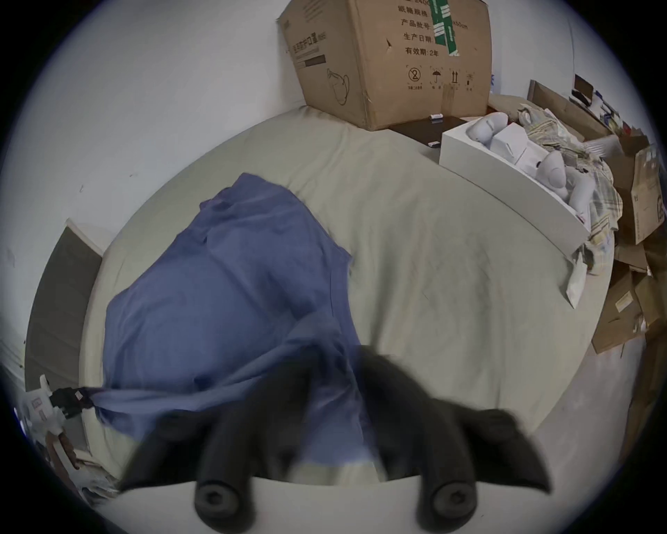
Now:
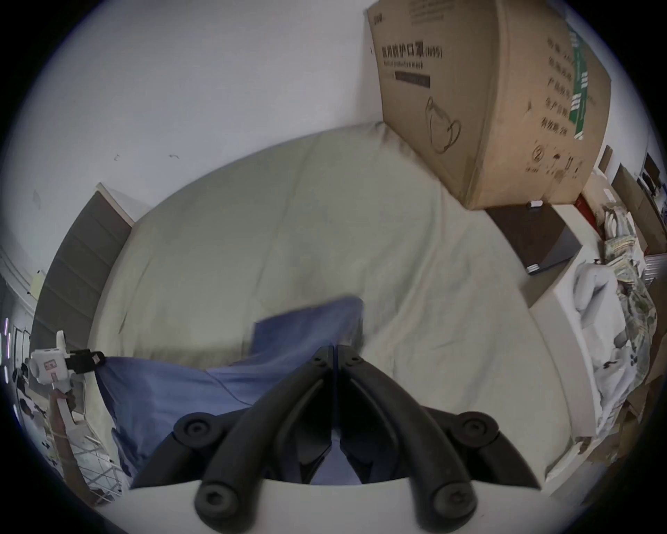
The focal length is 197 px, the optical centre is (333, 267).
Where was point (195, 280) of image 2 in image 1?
[164, 240]
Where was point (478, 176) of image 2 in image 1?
[367, 102]
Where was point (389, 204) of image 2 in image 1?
[308, 142]
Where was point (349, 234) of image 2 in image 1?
[279, 164]
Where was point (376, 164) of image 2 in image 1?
[298, 128]
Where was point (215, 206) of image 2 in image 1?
[176, 194]
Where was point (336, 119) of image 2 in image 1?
[266, 112]
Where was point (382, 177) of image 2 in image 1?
[303, 132]
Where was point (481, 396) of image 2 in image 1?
[413, 218]
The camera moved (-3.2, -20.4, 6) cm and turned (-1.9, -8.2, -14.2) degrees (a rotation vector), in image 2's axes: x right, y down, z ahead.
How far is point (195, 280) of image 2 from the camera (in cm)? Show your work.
In image 1: (164, 240)
Lens distortion: too large to triangulate
Estimated depth ≈ 36.4 cm
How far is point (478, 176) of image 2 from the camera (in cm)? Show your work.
In image 1: (367, 102)
Lens distortion: too large to triangulate
Estimated depth ≈ 26.5 cm
